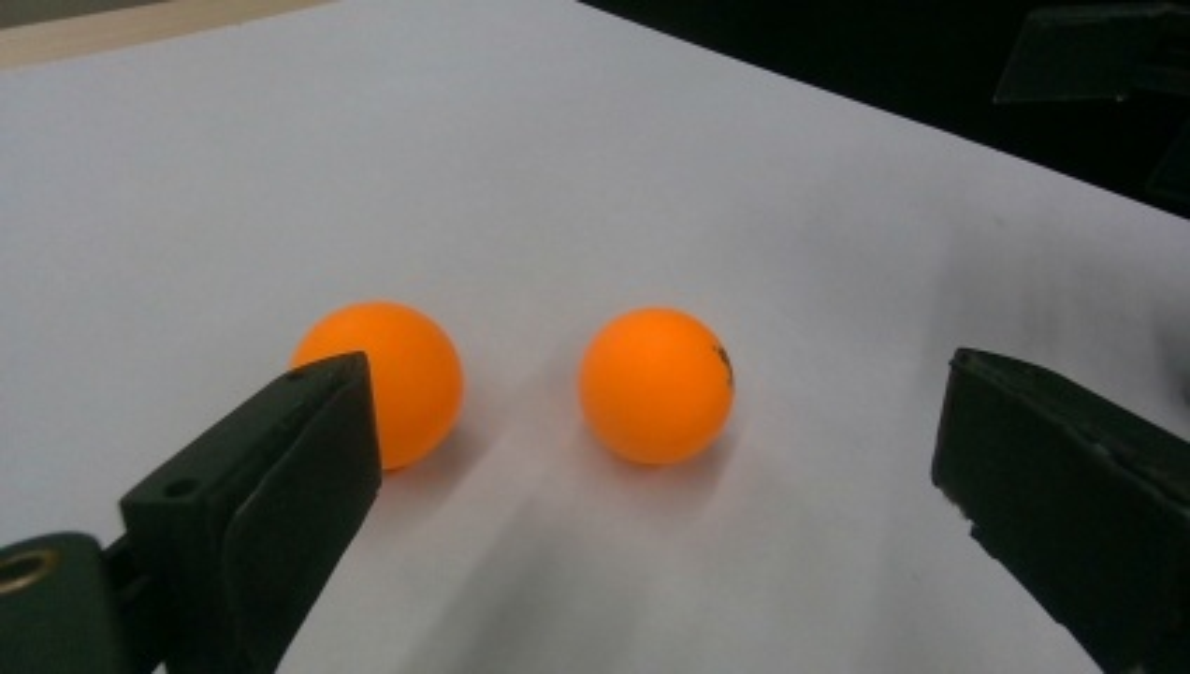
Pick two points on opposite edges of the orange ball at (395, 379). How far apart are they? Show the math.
Physical span ≈ 3.7 cm
Endpoints: (336, 313), (444, 434)
Span in the image = √((444 - 336)² + (434 - 313)²) = 162 px
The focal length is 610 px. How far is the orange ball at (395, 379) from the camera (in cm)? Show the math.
Depth = focal length · physical span / span in the image = 610 · 3.7 / 162 = 13.9 cm
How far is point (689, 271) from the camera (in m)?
0.228
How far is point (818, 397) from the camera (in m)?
0.192
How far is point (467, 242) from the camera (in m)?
0.221
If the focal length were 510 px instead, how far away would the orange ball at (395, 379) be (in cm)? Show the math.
Depth = focal length · physical span / span in the image = 510 · 3.7 / 162 = 11.6 cm
